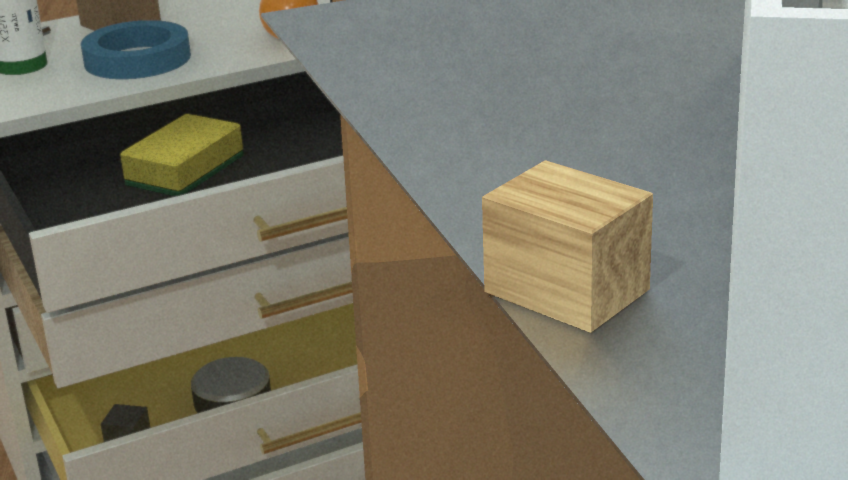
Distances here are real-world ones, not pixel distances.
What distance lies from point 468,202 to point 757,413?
0.175m

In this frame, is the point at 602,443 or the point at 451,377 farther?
the point at 451,377

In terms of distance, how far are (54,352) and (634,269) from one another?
0.919 meters

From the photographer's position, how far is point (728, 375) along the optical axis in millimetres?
333

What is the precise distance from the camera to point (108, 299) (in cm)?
125.5

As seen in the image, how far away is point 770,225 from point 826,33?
46 mm

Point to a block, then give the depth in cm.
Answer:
(567,244), 40.3 cm

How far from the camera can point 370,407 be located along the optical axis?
1.266 ft

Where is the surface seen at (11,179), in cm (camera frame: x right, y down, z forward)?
(-41.6, -6.1, 142.8)

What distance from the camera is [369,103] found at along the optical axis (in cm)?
57.2

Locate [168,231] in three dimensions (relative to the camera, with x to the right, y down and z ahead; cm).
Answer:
(-22.1, -0.7, 122.4)

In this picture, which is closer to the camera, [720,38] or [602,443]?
[602,443]

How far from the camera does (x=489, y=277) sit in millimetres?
430

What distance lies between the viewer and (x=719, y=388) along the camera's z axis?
38.3 centimetres

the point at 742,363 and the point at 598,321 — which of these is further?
the point at 598,321

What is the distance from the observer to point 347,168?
0.524 m

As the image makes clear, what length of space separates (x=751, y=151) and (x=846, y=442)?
0.258 ft

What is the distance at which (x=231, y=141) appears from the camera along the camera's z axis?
144.3 centimetres
